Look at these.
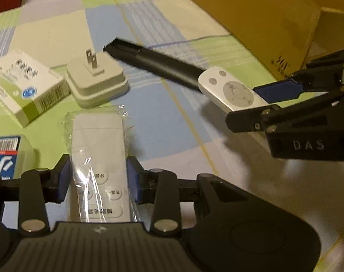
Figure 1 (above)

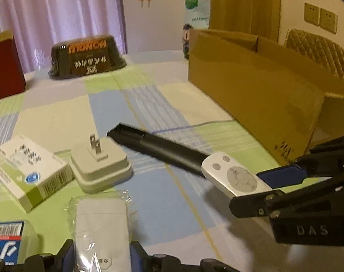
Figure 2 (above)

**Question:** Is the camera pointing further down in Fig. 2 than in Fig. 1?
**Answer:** no

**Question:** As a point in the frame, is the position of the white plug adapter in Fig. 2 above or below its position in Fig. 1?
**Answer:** below

